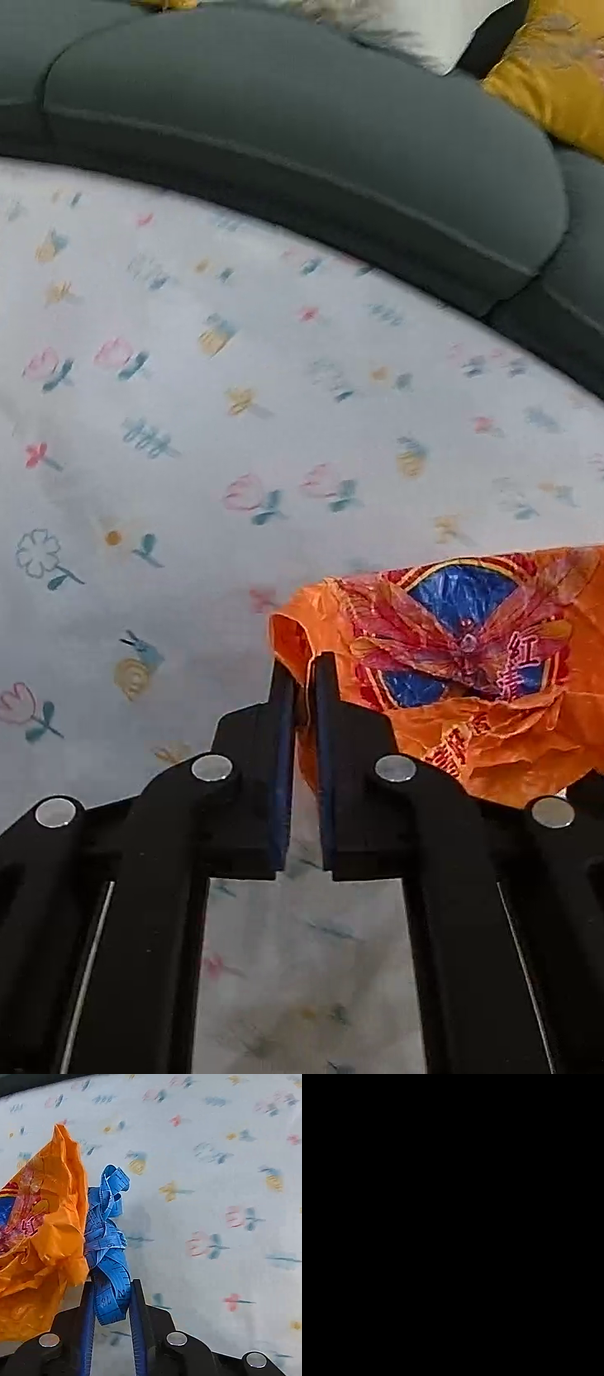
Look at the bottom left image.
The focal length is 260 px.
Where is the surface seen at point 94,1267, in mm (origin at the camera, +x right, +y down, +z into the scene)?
(-26, 20, 119)

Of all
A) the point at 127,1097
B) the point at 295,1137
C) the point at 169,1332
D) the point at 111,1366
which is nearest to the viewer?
the point at 169,1332

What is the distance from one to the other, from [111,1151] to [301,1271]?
156mm

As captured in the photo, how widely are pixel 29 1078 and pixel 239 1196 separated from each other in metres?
0.61

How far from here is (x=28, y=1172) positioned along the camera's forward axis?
13.0 cm

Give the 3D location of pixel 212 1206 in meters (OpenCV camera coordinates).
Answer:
(0.039, -0.011, 0.164)

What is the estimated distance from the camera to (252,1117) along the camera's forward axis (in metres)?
0.19

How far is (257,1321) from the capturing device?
0.13 meters

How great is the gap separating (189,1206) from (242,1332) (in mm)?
84

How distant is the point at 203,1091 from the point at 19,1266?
0.654 feet

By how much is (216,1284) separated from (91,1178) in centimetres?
11.0

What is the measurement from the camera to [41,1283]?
108 millimetres

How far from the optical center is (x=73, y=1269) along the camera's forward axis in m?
0.10

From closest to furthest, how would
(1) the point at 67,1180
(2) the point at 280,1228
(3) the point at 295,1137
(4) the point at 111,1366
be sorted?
(1) the point at 67,1180 → (4) the point at 111,1366 → (2) the point at 280,1228 → (3) the point at 295,1137

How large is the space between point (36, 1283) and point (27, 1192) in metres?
0.05

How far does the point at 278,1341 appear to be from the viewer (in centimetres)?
12.8

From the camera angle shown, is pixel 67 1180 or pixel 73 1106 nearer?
pixel 67 1180

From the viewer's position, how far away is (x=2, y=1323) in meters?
0.11

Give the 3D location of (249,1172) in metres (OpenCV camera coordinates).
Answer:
(0.069, -0.036, 0.171)

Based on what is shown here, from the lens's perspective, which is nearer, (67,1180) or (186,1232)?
(67,1180)

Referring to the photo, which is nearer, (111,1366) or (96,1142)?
(111,1366)

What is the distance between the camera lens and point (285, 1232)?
0.499 ft

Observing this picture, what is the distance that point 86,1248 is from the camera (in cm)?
11.8
